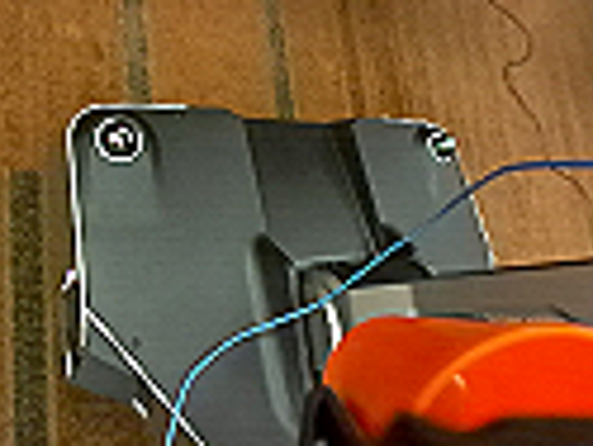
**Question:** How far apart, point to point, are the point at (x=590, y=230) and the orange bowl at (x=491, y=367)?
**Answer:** Best guess: 172.6 cm.

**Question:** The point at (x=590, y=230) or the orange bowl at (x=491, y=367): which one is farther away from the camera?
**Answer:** The point at (x=590, y=230) is the more distant one.

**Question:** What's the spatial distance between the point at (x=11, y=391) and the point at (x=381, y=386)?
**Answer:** Best guess: 69.5 cm.

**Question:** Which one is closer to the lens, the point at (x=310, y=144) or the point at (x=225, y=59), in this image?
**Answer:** The point at (x=310, y=144) is closer.

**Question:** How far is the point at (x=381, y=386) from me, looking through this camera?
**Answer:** It's roughly 13.6 cm from the lens.

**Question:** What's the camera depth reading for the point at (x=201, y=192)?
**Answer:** Its depth is about 53.1 cm.

